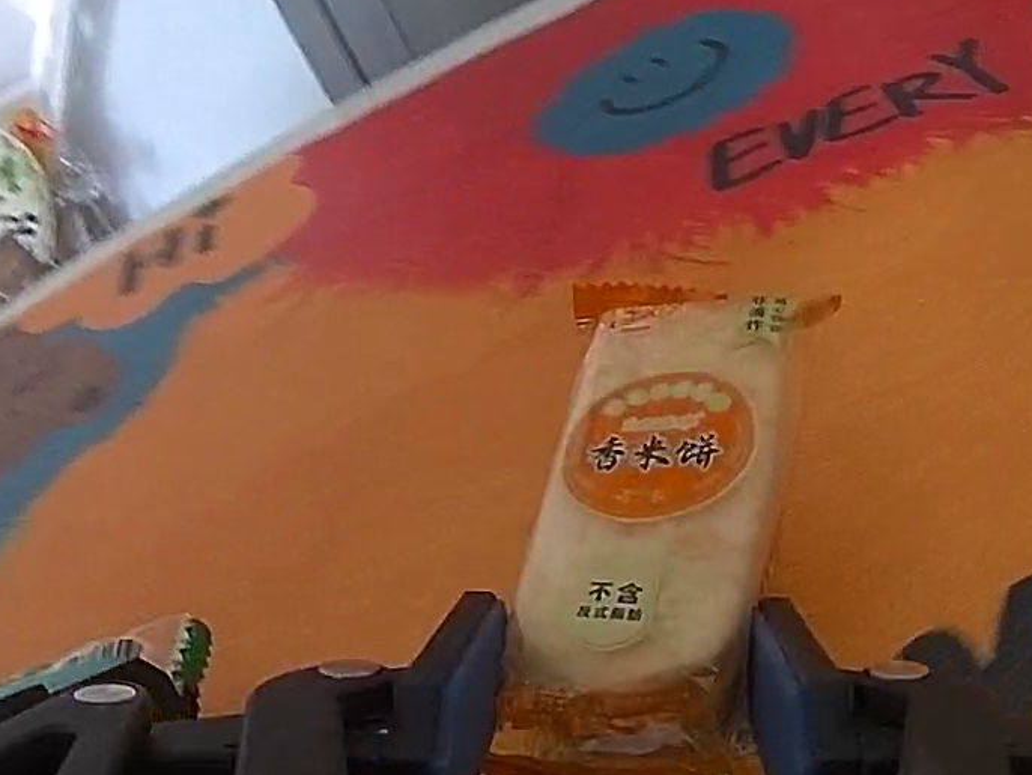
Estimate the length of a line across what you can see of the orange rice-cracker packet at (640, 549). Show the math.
Physical size ≈ 3.1 cm
Edge pixels: (535, 533), (762, 568)
Size in pixels = sqrt((762 - 535)^2 + (568 - 533)^2) = 230 px
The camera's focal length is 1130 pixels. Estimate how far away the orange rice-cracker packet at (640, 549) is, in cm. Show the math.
Depth = focal length * physical size / size in pixels = 1130 * 3.1 / 230 = 15.2 cm
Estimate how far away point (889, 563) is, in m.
0.198
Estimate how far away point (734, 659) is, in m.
0.130
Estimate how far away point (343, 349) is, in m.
0.324
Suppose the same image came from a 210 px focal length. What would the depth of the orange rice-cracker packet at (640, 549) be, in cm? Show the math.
Depth = focal length * physical size / size in pixels = 210 * 3.1 / 230 = 2.8 cm
